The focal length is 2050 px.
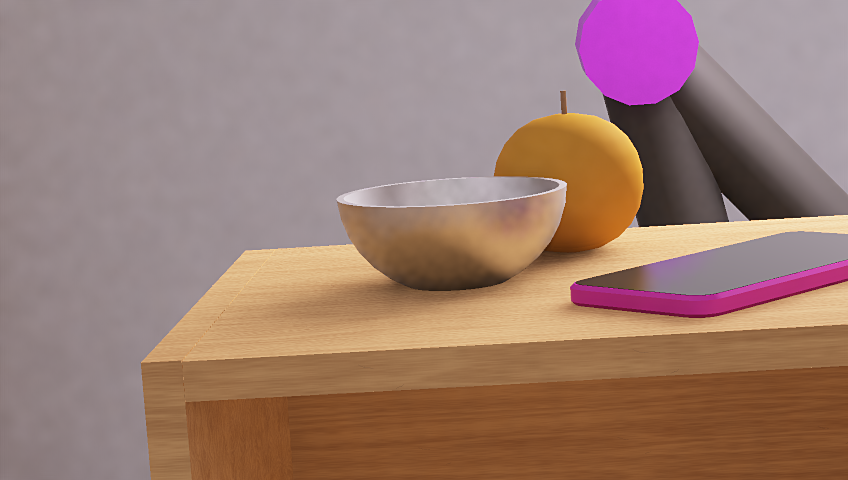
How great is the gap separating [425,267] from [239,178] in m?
3.244

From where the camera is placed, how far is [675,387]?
38.36 inches

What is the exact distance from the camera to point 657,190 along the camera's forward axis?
1401 mm

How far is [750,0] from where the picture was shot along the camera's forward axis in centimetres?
346.0

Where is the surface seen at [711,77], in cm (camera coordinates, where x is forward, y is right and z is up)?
(139.6, 19.5, 11.0)

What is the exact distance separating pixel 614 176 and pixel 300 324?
0.175 m

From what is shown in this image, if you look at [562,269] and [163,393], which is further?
[562,269]

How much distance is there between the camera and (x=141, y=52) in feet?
13.451

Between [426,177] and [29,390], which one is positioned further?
[29,390]

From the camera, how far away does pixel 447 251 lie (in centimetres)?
80.2

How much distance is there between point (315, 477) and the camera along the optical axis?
990 mm

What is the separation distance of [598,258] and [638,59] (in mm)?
512

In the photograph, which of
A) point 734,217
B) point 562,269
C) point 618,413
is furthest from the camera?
point 734,217

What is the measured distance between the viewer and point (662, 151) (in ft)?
4.576

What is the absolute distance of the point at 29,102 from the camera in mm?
4261

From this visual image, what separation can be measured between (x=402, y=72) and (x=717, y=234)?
2.906 m

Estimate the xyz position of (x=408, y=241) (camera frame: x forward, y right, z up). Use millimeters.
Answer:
(803, -6, -1)
